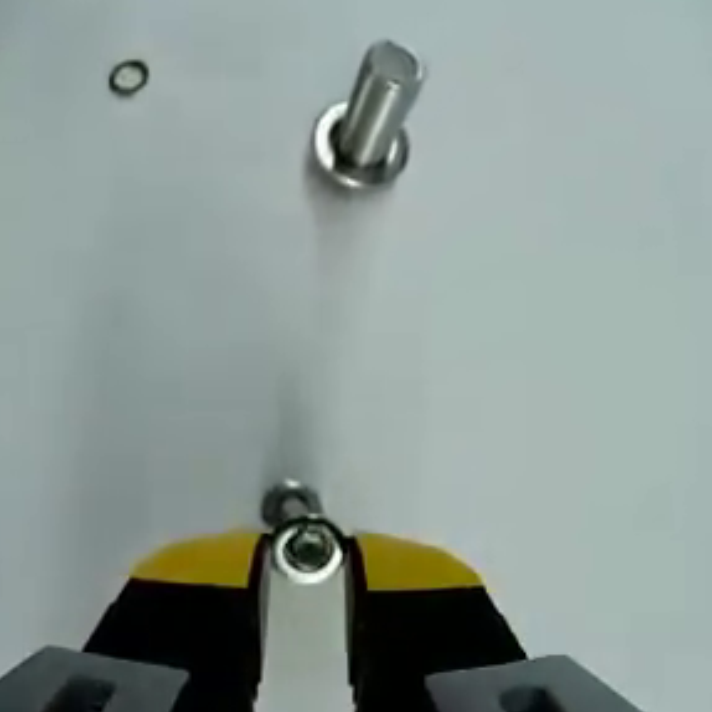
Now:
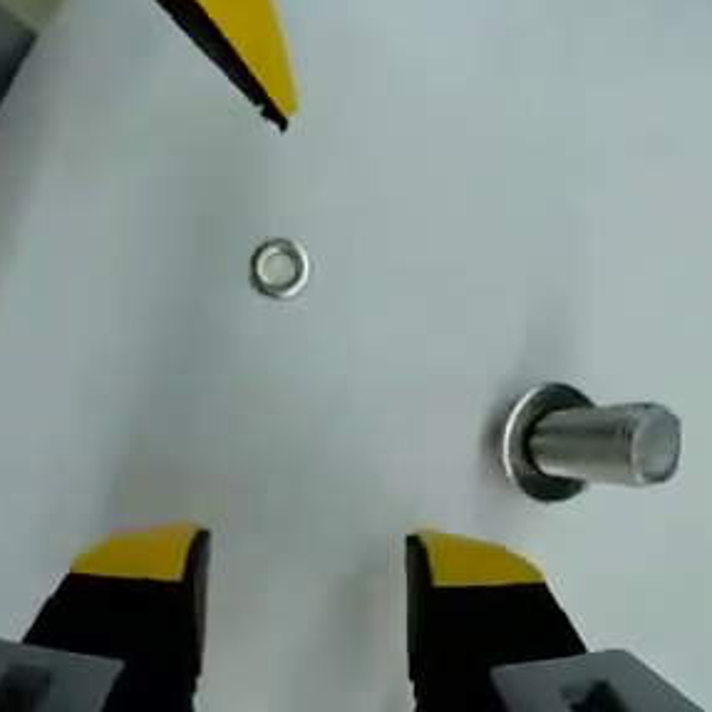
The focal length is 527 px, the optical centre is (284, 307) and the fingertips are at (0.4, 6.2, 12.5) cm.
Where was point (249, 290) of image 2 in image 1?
[109, 94]
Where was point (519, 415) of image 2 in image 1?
[325, 120]
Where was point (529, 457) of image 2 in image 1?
[342, 156]
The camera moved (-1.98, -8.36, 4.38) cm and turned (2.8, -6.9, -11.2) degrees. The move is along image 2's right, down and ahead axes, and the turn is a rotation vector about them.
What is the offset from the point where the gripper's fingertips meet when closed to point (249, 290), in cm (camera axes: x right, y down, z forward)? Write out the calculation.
Match in image 1: (109, 94)
Lens distortion: too large to triangulate
Depth ≈ 17.0 cm
Right of the camera = (x - centre x) · depth / focal length = (249 - 284) · 17.0 / 527 = -1.1 cm
Down from the camera = (y - centre y) · depth / focal length = (290 - 307) · 17.0 / 527 = -0.5 cm
From the fingertips = (right, down, depth) - fingertips = (-1.1, -0.5, 17.0) - (0.4, 6.2, 12.5) = (-1.5, -6.7, 4.5) cm
Between the fingers? no
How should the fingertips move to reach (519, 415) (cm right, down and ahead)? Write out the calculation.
Match in image 1: (325, 120)
Lens distortion: too large to triangulate
Depth ≈ 14.4 cm
Right of the camera ≈ 7.0 cm
Down from the camera ≈ 3.2 cm
From the fingertips = (right, down, depth) - fingertips = (7.0, 3.2, 14.4) - (0.4, 6.2, 12.5) = (6.6, -3.0, 1.9) cm
Between the fingers? no
